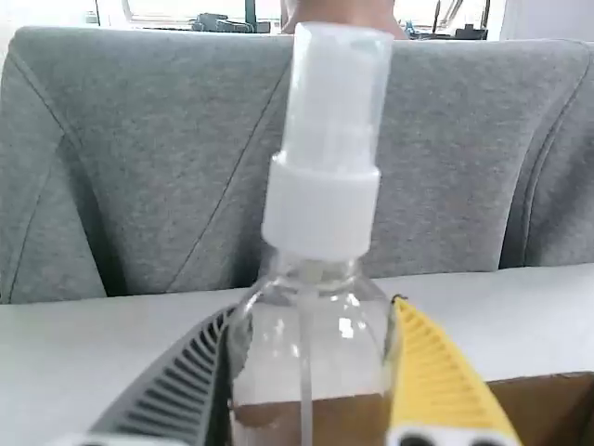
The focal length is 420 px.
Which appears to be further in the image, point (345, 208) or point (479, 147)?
point (479, 147)

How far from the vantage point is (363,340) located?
0.095m

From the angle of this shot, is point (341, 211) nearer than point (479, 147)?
Yes

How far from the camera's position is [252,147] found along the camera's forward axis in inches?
11.58

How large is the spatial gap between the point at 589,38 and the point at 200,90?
100.76 inches

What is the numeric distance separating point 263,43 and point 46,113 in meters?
0.146

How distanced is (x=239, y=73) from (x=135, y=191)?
0.366ft

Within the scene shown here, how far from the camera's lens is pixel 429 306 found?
0.305 meters

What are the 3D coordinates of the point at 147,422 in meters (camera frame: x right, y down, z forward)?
(-0.028, 0.037, 0.078)

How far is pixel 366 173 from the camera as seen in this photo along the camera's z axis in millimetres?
85

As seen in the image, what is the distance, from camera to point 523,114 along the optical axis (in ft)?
0.992

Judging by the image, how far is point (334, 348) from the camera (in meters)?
0.092

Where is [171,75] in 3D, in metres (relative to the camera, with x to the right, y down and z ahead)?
(-0.083, -0.097, 0.274)

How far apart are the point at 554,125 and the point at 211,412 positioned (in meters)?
0.343

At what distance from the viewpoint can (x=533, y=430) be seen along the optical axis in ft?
0.534

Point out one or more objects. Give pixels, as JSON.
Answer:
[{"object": "clear bottle", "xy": [306, 373]}]

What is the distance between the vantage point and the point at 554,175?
34.7 centimetres

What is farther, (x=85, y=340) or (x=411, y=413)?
(x=85, y=340)
